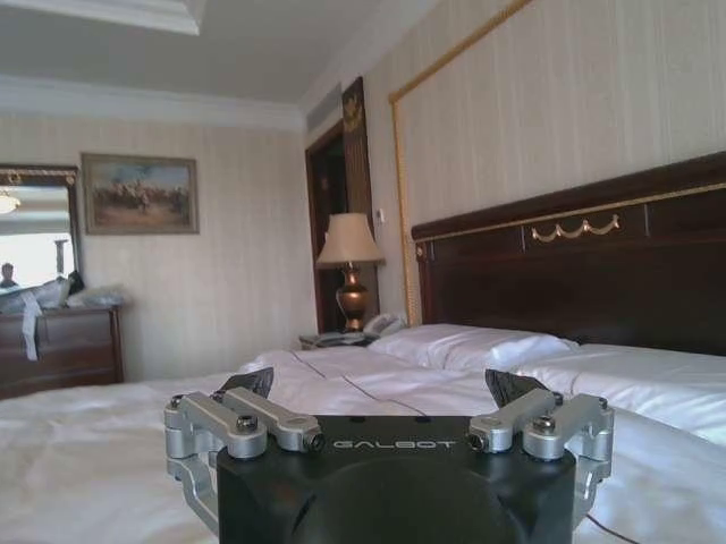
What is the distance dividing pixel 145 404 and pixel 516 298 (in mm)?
1402

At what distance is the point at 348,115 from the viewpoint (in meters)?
3.121

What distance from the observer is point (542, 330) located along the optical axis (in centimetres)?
168.6

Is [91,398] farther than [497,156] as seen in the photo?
No

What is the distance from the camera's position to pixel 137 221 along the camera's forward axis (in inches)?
134.51

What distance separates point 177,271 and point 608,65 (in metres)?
3.158

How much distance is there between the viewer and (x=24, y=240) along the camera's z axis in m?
3.057

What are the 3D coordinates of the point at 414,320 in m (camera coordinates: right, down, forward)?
(0.325, 0.258, 2.557)

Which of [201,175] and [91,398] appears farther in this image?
[201,175]

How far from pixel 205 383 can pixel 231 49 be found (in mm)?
2342

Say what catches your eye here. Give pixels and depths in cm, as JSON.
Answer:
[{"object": "black headboard", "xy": [567, 273], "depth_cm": 156.8}, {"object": "bed", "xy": [92, 455], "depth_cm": 94.6}]

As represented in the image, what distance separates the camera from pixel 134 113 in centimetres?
343.3

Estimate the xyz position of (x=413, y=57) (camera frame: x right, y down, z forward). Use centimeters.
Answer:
(30.4, -119.9, 242.4)

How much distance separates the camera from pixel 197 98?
3635 millimetres

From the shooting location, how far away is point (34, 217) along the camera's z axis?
3.085 meters

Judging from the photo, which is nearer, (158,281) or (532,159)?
(532,159)

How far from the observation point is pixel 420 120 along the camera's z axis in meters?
2.407

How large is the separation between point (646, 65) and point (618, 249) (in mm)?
561
